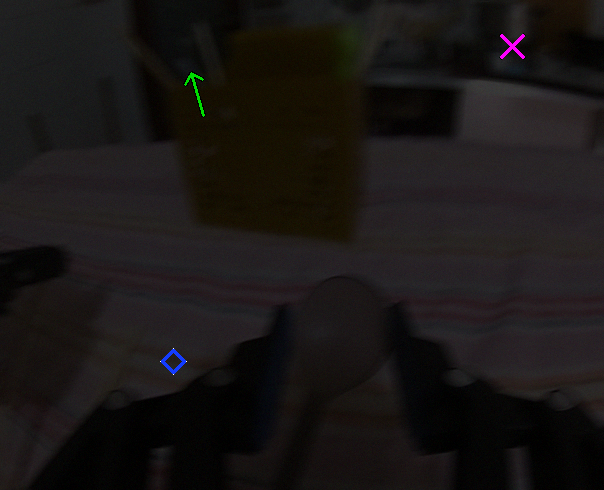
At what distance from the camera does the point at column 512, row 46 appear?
86.8 cm.
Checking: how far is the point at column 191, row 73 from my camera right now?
22.9 cm.
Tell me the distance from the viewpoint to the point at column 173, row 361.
19.6 cm.
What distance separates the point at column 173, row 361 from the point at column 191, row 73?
20.1 cm.
